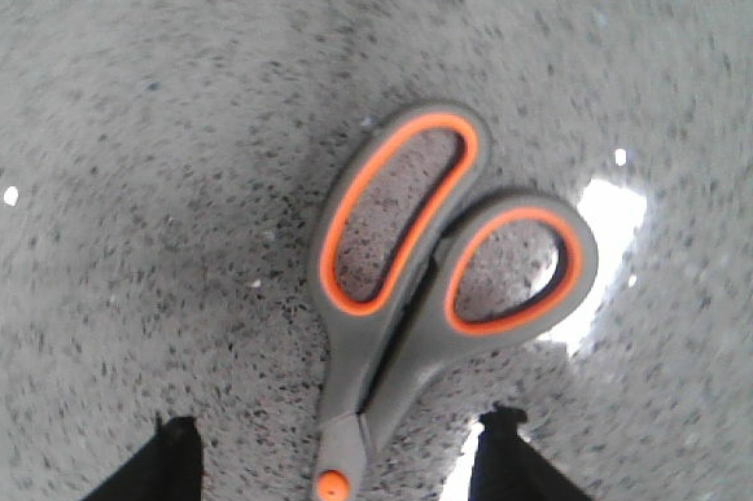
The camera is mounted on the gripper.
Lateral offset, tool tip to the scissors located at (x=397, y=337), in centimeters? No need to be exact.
Something like 2 cm right.
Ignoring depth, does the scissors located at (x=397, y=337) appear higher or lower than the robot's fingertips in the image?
The scissors located at (x=397, y=337) is higher in the image.
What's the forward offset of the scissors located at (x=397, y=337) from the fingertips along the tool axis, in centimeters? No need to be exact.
Looks like 8 cm.
